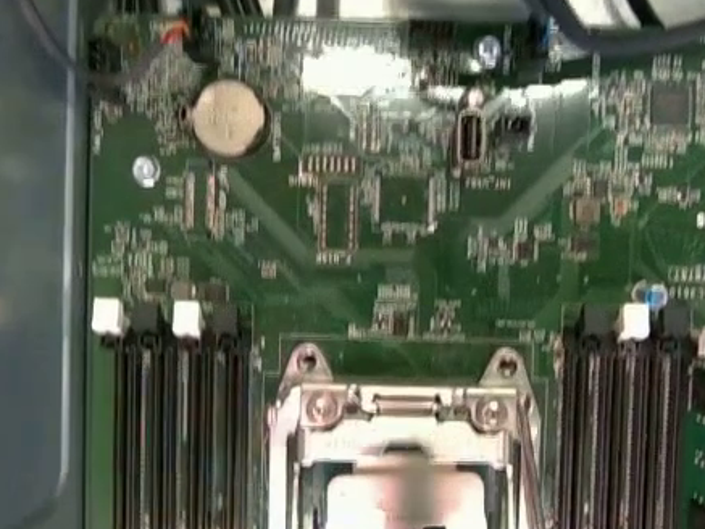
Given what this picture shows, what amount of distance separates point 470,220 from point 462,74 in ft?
0.133

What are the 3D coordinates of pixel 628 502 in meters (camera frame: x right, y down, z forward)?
(0.077, 0.066, 0.171)

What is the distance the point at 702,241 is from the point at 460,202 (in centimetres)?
6.9

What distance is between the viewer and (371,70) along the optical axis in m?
0.181

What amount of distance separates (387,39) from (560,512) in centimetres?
14.1

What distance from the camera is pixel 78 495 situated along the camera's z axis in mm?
178

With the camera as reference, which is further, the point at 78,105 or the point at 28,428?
the point at 78,105

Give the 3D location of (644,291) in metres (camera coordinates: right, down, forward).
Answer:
(0.082, 0.007, 0.176)

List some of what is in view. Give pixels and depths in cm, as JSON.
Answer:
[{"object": "socket", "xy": [399, 410], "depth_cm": 17.2}, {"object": "motherboard", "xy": [352, 213], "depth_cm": 18.0}]

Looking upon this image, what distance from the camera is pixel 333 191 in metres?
0.181

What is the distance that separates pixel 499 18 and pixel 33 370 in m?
0.154

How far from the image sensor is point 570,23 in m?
0.156

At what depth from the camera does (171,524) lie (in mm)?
177

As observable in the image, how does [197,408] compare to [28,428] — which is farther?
[197,408]

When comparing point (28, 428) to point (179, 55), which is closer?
point (28, 428)

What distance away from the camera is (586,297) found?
177 mm

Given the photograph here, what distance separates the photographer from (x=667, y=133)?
0.178m

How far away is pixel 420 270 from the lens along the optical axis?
17.9 centimetres
